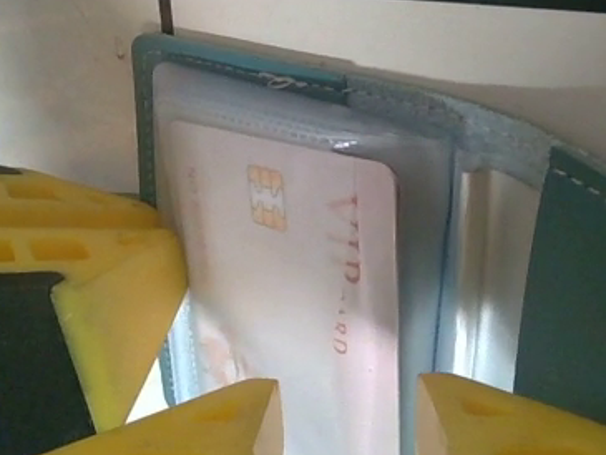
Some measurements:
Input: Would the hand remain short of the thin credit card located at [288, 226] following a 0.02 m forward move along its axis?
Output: Yes.
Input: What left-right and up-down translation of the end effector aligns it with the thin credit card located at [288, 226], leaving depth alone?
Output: Left by 0.011 m, up by 0.007 m.
